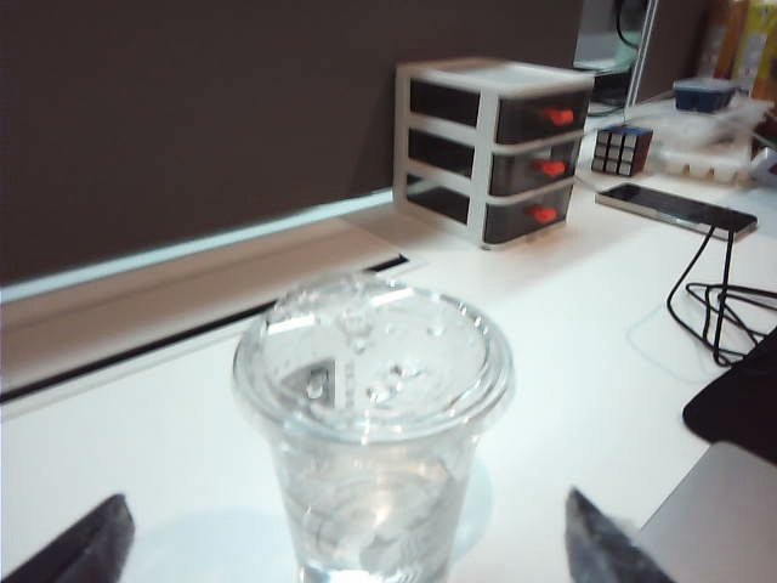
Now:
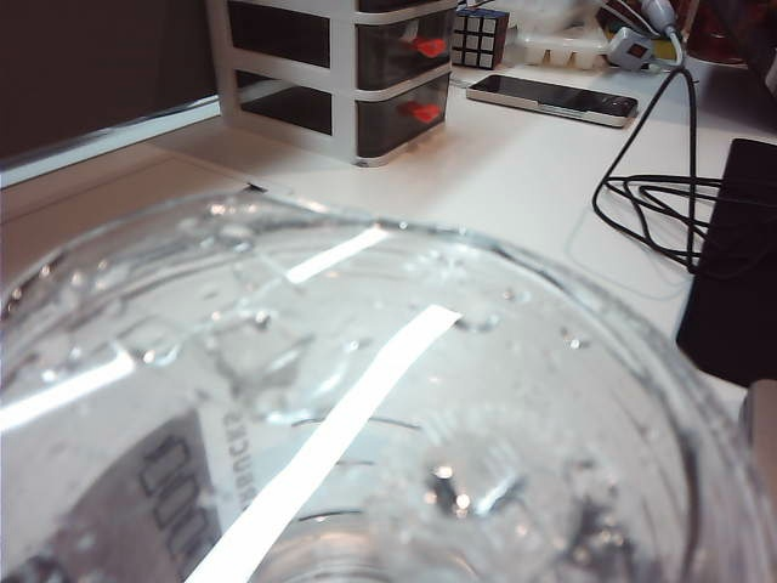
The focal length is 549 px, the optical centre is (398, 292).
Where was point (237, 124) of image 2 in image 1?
[402, 209]
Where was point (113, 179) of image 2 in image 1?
[313, 241]
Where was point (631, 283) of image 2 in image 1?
[671, 367]
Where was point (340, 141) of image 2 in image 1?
[472, 230]
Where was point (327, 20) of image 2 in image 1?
[473, 146]
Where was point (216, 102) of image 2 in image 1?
[391, 192]
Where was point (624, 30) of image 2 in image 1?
[766, 151]
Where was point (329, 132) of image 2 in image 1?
[465, 223]
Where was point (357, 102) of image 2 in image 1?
[487, 204]
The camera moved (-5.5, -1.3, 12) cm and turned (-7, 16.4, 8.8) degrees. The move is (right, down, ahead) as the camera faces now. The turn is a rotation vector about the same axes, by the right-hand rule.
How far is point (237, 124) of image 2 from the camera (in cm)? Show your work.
Match in image 1: (402, 209)
Lens distortion: small
Corrected for the turn = (402, 209) rotated by (7, -16.4, -8.8) degrees = (220, 146)
Parallax in y = 146 − 124 = 22 px
Pixels from centre = 146 − 292 = -146 px
Depth = (focal length × move down − pixels from centre × move ahead) ÷ parallax = (549 × (-1.3) − (-146) × 12) ÷ 22 = (-713.7 − (-1752)) ÷ 22 = 1038.3 ÷ 22 = 47.2 cm
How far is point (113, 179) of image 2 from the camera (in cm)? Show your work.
Match in image 1: (313, 241)
Lens distortion: small
Corrected for the turn = (313, 241) rotated by (7, -16.4, -8.8) degrees = (123, 192)
Parallax in y = 192 − 179 = 13 px
Pixels from centre = 192 − 292 = -100 px
Depth = (focal length × move down − pixels from centre × move ahead) ÷ parallax = (549 × (-1.3) − (-100) × 12) ÷ 13 = (-713.7 − (-1200)) ÷ 13 = 486.3 ÷ 13 = 37.4 cm
